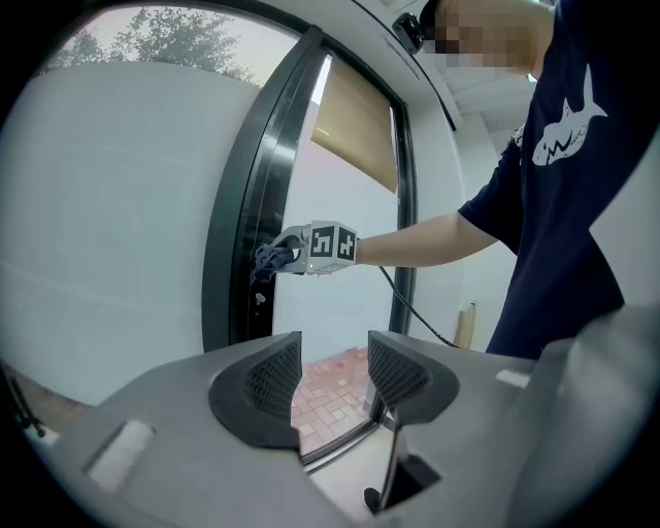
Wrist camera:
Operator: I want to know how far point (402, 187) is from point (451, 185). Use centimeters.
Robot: 31.5
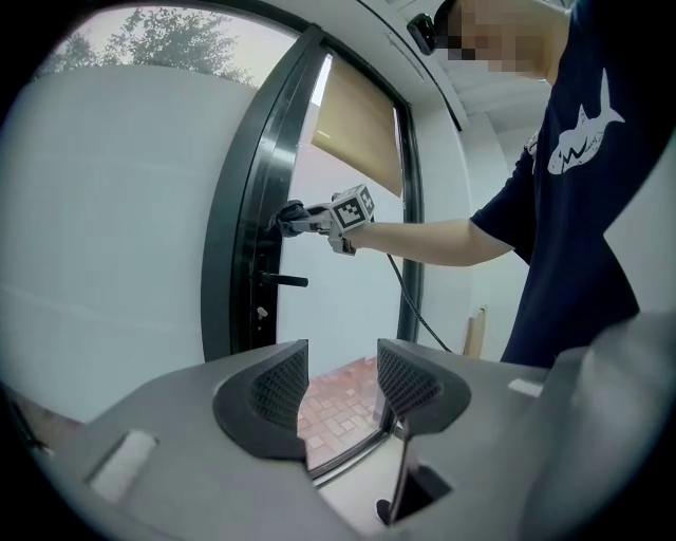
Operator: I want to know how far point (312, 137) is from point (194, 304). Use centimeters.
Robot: 62.2
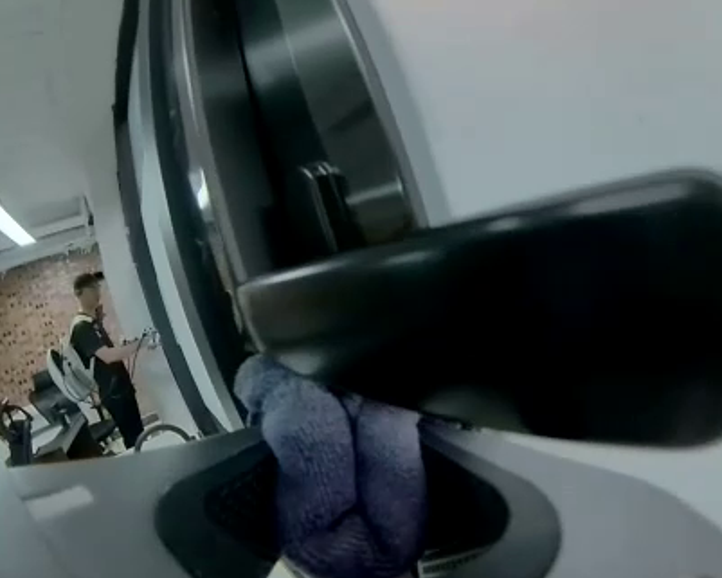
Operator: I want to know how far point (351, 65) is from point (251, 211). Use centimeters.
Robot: 8.3
